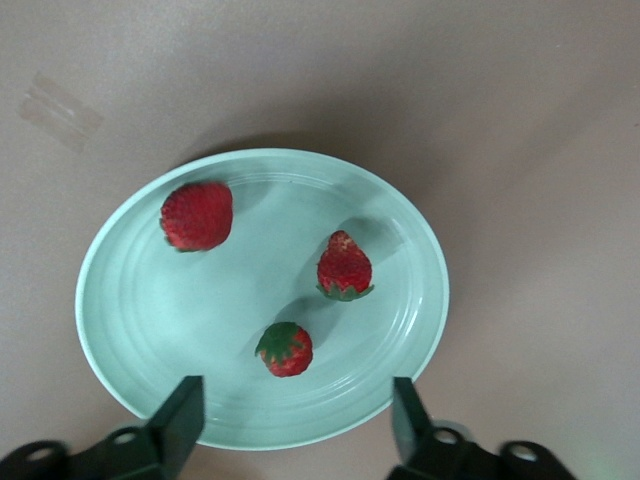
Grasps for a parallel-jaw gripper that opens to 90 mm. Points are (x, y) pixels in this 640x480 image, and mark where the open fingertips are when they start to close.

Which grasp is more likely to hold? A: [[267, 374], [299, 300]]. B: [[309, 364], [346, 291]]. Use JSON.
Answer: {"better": "A", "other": "slips"}

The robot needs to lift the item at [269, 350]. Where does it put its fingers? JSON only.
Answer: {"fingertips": [[235, 344], [327, 335]]}

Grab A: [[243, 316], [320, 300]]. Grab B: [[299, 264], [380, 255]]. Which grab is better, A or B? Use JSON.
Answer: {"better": "B", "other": "misses"}

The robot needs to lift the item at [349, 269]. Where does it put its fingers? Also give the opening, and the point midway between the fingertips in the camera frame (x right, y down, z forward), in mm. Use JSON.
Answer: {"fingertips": [[293, 277], [383, 243]], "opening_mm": 53, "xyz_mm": [8, 9, 213]}

